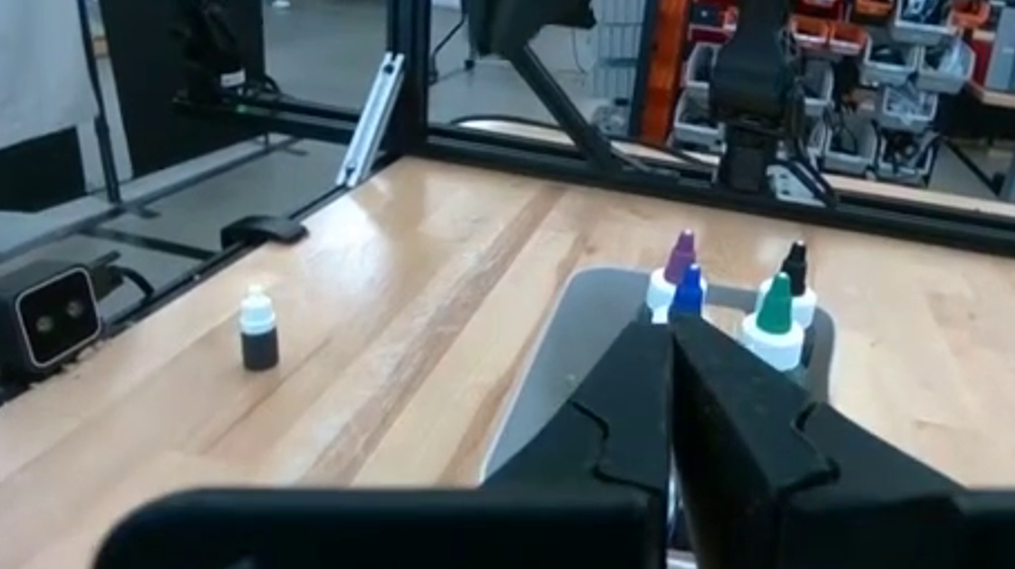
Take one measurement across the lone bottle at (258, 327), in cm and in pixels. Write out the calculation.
Real span ~ 4.5 cm
Endpoints: (258, 291), (258, 369)
Span in the image = 369 - 291 = 78 px
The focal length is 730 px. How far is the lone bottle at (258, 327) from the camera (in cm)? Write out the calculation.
Depth = focal length * real span / span in the image = 730 * 4.5 / 78 = 42.1 cm
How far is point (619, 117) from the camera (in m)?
2.81
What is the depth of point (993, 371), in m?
0.49
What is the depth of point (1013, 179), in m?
2.40
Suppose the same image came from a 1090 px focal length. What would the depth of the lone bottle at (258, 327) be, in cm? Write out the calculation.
Depth = focal length * real span / span in the image = 1090 * 4.5 / 78 = 62.9 cm
